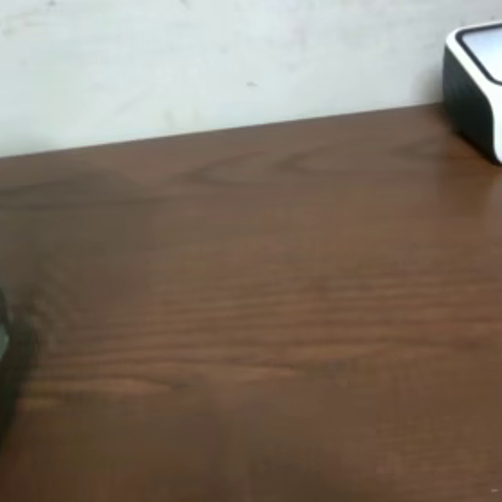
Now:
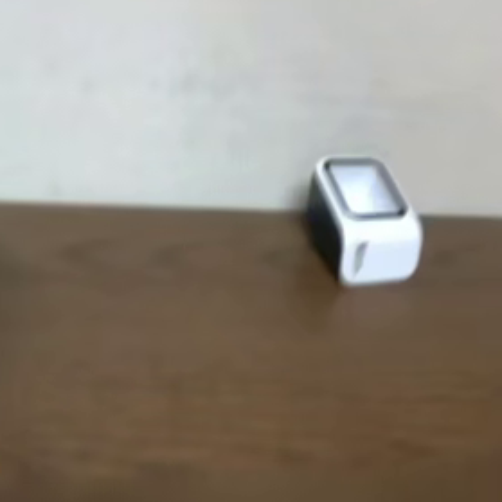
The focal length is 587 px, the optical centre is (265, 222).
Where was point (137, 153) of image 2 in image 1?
[247, 66]
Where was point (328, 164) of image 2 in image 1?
[460, 35]
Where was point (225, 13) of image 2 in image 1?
out of view
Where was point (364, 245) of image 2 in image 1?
out of view
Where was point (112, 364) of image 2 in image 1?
[251, 272]
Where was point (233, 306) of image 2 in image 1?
[373, 203]
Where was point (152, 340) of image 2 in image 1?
[290, 246]
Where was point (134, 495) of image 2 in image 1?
[292, 396]
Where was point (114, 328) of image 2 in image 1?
[248, 238]
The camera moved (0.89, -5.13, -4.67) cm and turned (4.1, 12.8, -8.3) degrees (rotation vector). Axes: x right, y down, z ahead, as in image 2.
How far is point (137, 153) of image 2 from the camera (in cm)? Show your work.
In image 1: (247, 66)
Lens distortion: small
With the camera's turn undone = (247, 66) rotated by (-4.1, -12.8, 8.3) degrees = (135, 96)
Disparity in y = 96 − 153 = -57 px
Pixels from centre = 96 − 222 = -126 px
Depth = (focal length × move down − pixels from centre × move ahead) ÷ disparity = (587 × (-5.13) − (-126) × (-4.67)) ÷ (-57) = (-3011.31 − 588.42) ÷ (-57) = -3599.73 ÷ (-57) = 63.2 cm
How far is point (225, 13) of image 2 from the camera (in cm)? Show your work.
In image 1: out of view, so can't triangulate
Estimated depth ≈ 57.2 cm
